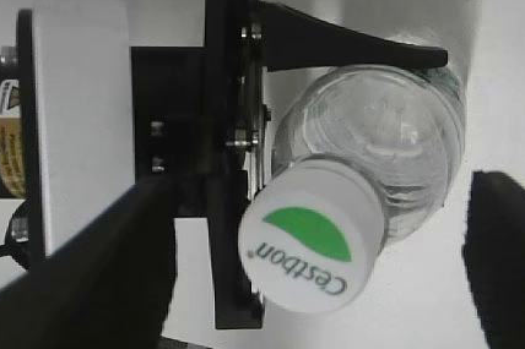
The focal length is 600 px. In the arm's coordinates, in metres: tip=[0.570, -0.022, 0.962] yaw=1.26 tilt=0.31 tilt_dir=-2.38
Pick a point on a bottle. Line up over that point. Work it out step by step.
Bottle: at (369, 145)
Going straight down, the gripper lands at: (347, 172)
Offset right in the image ~ -0.004 m
Offset up in the image ~ -0.012 m, after correcting for the viewing angle (in raw pixels, the point is above the landing spot)
Image right, in the arm's axes = (cos(yaw), sin(yaw)) = (cos(1.26), sin(1.26)) = (0.306, 0.952)
Image up, in the arm's axes = (-sin(yaw), cos(yaw)) = (-0.952, 0.306)
Move = offset right * image right + offset up * image up = -0.004 * (0.306, 0.952) + (-0.012) * (-0.952, 0.306) = (0.010, -0.007) m
New position = tip + move = (0.570, -0.022) + (0.010, -0.007) = (0.580, -0.029) m
Length of the move = sqrt(0.010**2 + (-0.007)**2) = 0.012 m
Already lined up (within 0.02 m)? 0.012 < 0.02, so yes
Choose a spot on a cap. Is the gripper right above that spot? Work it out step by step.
Cap: at (313, 230)
Going straight down, the gripper lands at: (347, 172)
Offset right in the image ~ -0.005 m
Offset up in the image ~ -0.009 m
Image right, in the arm's axes = (cos(yaw), sin(yaw)) = (cos(1.26), sin(1.26)) = (0.306, 0.952)
Image up, in the arm's axes = (-sin(yaw), cos(yaw)) = (-0.952, 0.306)
Move = offset right * image right + offset up * image up = -0.005 * (0.306, 0.952) + (-0.009) * (-0.952, 0.306) = (0.007, -0.008) m
New position = tip + move = (0.570, -0.022) + (0.007, -0.008) = (0.577, -0.030) m
Length of the move = sqrt(0.007**2 + (-0.008)**2) = 0.011 m
Lined up (within 0.02 m)? 0.011 < 0.02, so yes
